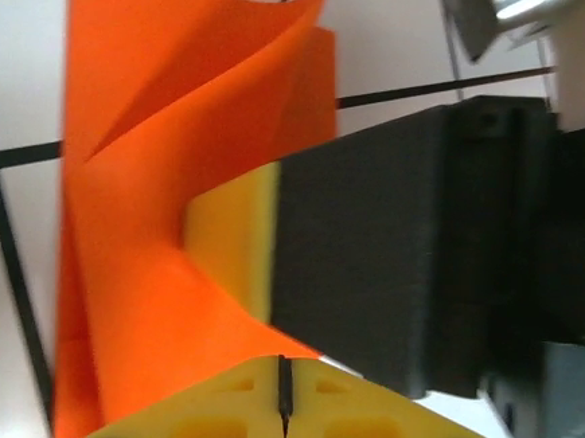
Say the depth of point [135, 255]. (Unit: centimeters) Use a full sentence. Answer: Point [135, 255] is at a depth of 13.4 cm.
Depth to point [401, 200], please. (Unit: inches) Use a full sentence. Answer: From the lens, point [401, 200] is about 4.1 in away.
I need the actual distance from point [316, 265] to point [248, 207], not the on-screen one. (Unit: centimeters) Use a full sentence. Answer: As the crow flies, point [316, 265] to point [248, 207] is 2.1 cm.
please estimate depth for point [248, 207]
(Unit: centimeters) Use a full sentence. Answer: Point [248, 207] has a depth from the camera of 11.7 cm.
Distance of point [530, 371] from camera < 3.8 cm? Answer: No.
